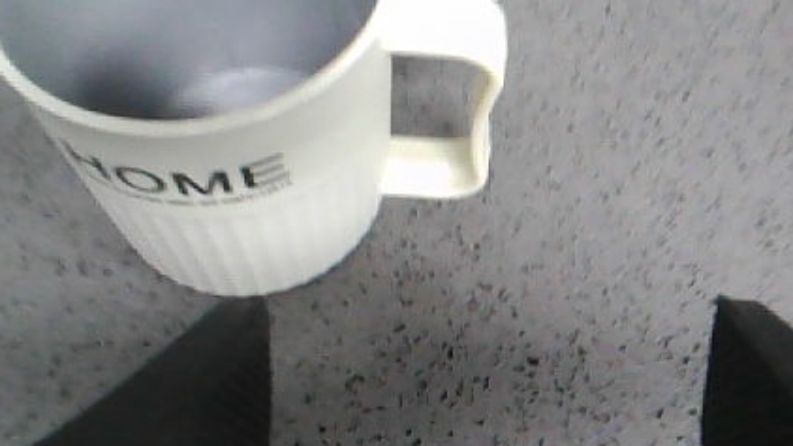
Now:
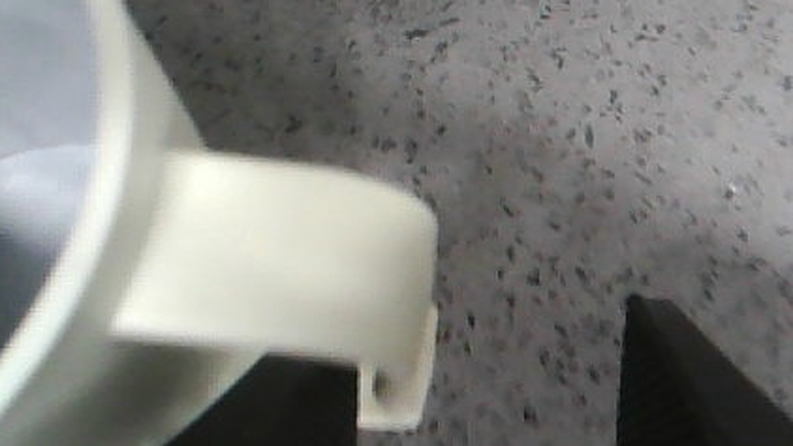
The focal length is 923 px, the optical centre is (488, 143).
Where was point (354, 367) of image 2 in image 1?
on the gripper
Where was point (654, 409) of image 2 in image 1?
on the gripper
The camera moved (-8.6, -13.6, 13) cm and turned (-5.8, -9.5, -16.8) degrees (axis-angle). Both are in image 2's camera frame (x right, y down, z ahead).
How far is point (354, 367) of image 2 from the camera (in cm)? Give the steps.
Same point in image 1: it moves with the camera, so can't triangulate
Estimated depth ≈ 10.5 cm
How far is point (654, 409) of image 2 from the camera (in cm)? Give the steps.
Same point in image 1: it moves with the camera, so can't triangulate
Estimated depth ≈ 9.8 cm
